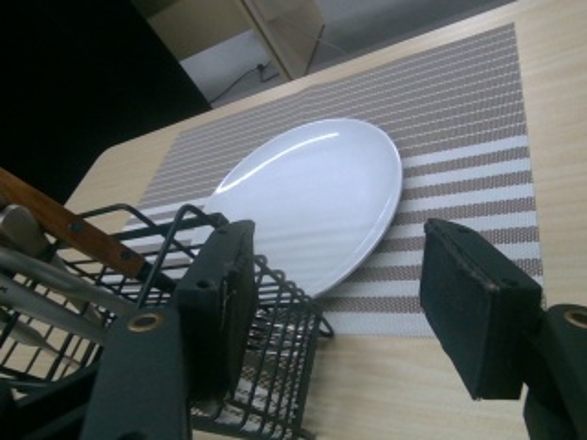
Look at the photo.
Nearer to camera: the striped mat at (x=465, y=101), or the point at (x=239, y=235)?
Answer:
point at (x=239, y=235)
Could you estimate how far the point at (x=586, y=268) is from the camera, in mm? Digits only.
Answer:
207
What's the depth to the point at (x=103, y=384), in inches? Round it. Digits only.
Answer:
2
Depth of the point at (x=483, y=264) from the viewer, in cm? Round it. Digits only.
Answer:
7
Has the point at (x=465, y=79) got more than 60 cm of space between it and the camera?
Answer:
no
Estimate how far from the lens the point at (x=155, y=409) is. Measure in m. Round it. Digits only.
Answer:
0.05
